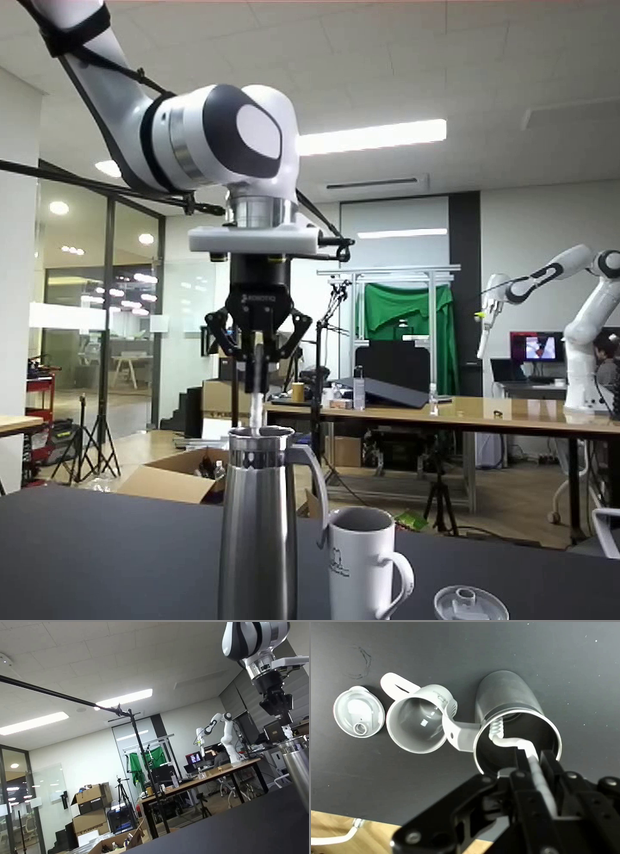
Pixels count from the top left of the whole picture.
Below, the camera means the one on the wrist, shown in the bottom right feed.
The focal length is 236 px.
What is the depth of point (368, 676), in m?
0.416
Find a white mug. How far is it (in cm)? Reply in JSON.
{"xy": [416, 718], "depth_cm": 38.0}
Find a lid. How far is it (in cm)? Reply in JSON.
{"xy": [359, 711], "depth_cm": 42.7}
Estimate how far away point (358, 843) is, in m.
1.497
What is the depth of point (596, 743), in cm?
48.0
